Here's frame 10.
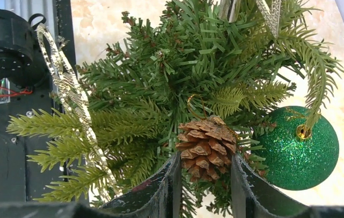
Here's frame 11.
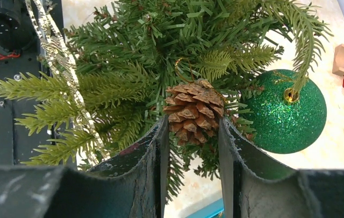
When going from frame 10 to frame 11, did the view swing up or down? Down.
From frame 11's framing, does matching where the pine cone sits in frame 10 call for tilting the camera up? Yes.
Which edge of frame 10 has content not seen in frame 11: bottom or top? Top.
